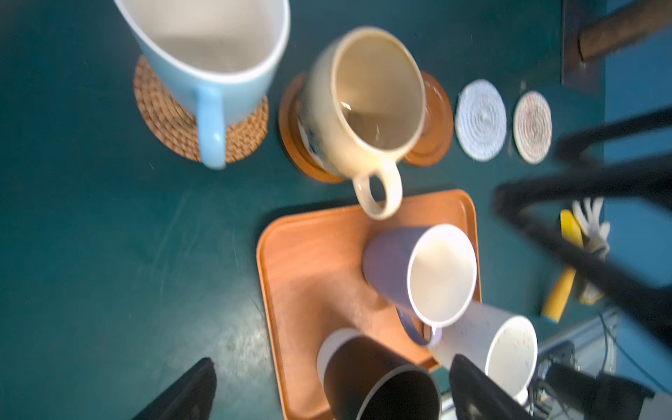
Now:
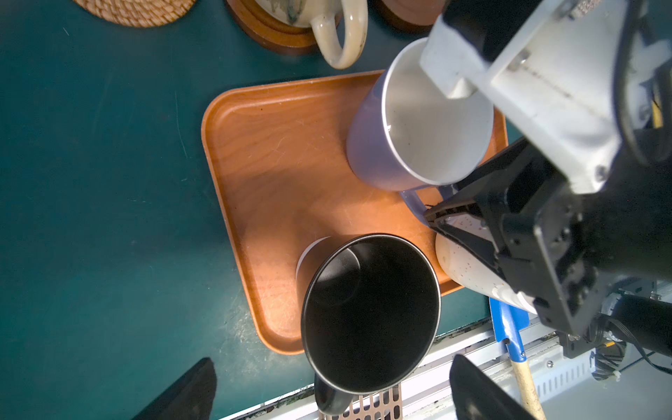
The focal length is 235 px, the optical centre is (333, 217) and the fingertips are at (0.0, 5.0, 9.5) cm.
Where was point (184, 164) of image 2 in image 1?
[235, 271]
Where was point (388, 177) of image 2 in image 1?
[395, 300]
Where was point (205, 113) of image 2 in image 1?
[261, 235]
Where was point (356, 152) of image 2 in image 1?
[373, 270]
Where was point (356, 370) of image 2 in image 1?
out of view
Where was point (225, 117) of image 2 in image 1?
[273, 234]
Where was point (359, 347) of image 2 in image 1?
out of view
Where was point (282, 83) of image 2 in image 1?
[322, 211]
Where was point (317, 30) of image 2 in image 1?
[358, 188]
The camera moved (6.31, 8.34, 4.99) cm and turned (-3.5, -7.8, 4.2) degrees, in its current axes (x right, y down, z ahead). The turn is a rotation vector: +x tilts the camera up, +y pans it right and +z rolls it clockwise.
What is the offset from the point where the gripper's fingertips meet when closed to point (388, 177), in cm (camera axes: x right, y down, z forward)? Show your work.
Same point in image 1: (395, 300)
Lens distortion: small, but non-square pixels can throw off triangulation
Depth: about 16.9 cm
Right of the camera: about 4.0 cm
Down from the camera: about -2.7 cm
Offset = (right, down, depth) - fingertips = (4.0, -2.7, 16.9) - (0.0, 5.0, 9.5) = (4.0, -7.7, 7.4) cm
Between the fingers? no
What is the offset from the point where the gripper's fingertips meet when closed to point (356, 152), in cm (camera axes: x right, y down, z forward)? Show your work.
Same point in image 1: (373, 270)
Lens distortion: small, but non-square pixels can throw off triangulation
Depth: about 19.5 cm
Right of the camera: about 2.0 cm
Down from the camera: about -5.1 cm
Offset = (right, down, depth) - fingertips = (2.0, -5.1, 19.5) - (0.0, 5.0, 9.5) = (2.0, -10.1, 10.0) cm
Between the fingers? no
